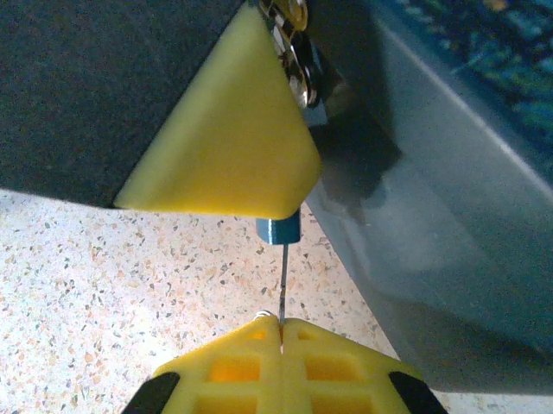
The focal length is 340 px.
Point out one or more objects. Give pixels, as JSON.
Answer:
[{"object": "starry-night tin box", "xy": [449, 198]}, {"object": "key", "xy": [282, 289]}, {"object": "padlock", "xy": [278, 231]}]

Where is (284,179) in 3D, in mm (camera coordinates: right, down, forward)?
(1, -6, 67)

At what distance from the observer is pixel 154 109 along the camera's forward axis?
1.78 inches

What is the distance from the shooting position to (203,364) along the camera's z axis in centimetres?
6.7

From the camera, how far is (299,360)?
0.069 metres

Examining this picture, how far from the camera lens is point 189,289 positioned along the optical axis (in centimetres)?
15.1

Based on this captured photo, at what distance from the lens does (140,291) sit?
0.512ft

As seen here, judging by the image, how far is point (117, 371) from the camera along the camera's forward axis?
5.74 inches

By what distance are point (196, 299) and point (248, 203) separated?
0.098 meters

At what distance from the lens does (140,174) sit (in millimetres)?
48

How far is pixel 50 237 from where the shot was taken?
0.179 meters

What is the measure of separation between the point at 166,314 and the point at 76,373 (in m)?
0.049

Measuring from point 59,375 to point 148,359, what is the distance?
45mm

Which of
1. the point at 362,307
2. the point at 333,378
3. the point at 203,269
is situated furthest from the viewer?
the point at 203,269

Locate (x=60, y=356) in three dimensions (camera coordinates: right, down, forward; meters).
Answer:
(-0.100, 0.068, 0.154)

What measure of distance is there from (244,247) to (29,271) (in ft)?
0.387

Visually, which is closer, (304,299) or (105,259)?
(304,299)

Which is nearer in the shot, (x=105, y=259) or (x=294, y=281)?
(x=294, y=281)
